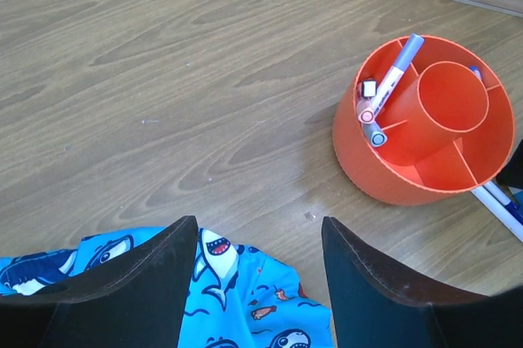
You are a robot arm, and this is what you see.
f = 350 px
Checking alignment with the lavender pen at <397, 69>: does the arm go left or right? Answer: right
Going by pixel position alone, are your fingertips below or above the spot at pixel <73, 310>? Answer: above
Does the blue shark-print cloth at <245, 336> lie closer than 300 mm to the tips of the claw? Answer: yes
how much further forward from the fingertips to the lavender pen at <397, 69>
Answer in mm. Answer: 189
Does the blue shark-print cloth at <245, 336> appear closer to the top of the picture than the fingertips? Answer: no
